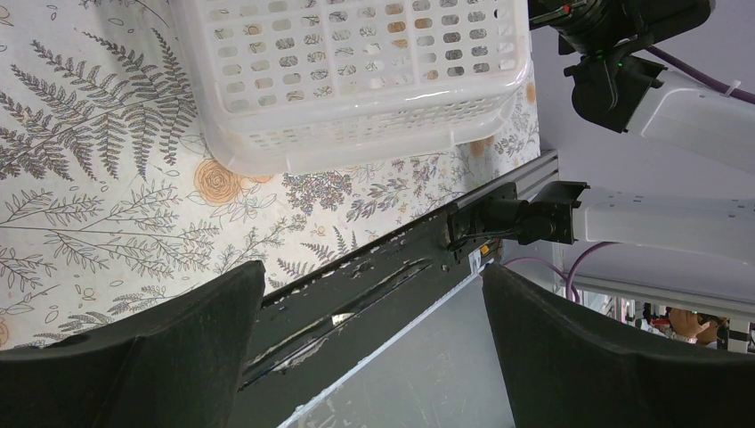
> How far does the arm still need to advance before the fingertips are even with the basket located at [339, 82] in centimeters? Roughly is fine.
12
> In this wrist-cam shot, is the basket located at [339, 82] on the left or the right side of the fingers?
left
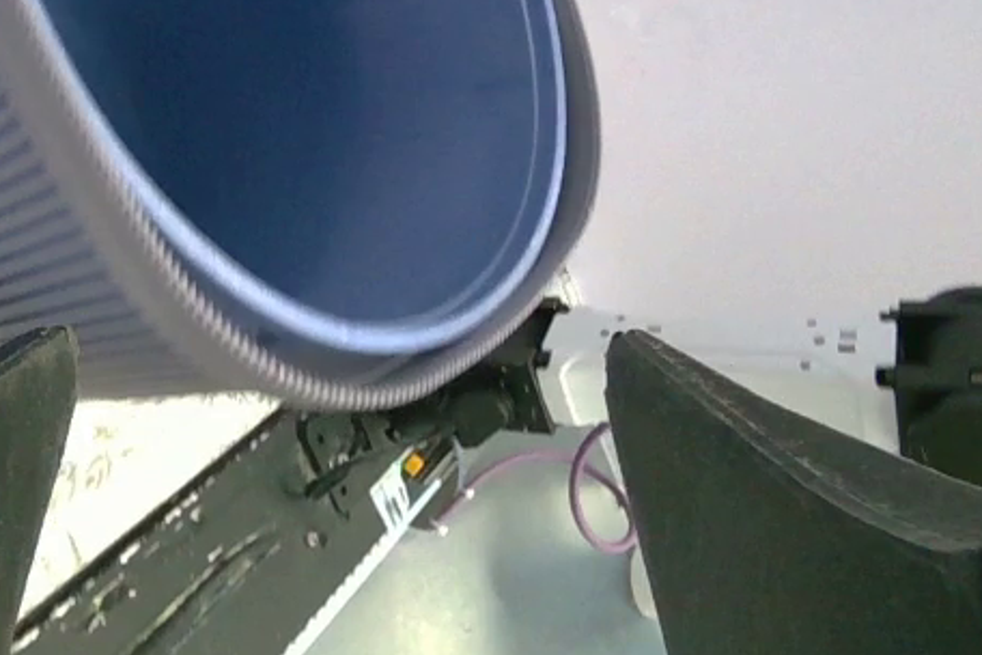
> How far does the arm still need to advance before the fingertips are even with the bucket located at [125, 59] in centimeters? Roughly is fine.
29
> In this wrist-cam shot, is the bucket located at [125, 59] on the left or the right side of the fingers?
left
